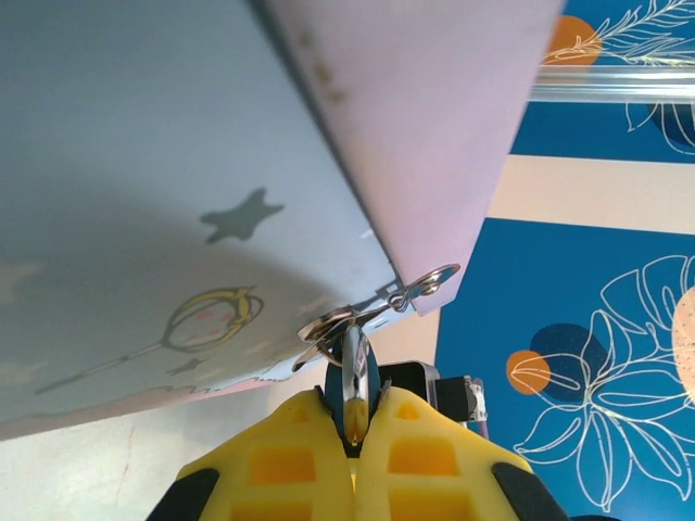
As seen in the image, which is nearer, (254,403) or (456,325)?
(254,403)

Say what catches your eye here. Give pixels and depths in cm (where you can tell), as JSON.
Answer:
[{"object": "padlock", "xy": [353, 382], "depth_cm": 8.0}, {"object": "metal hasp", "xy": [427, 284]}]

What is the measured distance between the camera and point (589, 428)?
0.589 meters

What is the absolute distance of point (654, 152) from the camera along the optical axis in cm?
65.6

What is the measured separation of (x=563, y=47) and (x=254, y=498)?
29.97 inches

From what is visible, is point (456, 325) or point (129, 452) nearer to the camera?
point (129, 452)

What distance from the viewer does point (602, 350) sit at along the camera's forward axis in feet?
1.996

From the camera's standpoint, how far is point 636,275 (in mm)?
622

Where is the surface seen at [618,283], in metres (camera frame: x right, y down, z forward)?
(0.399, 0.035, 0.624)

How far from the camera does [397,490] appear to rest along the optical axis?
0.058 meters

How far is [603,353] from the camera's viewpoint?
1.992 feet

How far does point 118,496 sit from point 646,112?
826 mm

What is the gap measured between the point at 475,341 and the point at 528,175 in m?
0.283

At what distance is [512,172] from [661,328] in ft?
1.031

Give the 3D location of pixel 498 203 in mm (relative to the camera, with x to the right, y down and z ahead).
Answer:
(244, -91, 688)

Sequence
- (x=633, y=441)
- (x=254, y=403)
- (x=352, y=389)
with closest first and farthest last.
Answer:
(x=352, y=389)
(x=254, y=403)
(x=633, y=441)

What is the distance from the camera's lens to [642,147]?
662 mm

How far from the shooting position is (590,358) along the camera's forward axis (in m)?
0.609
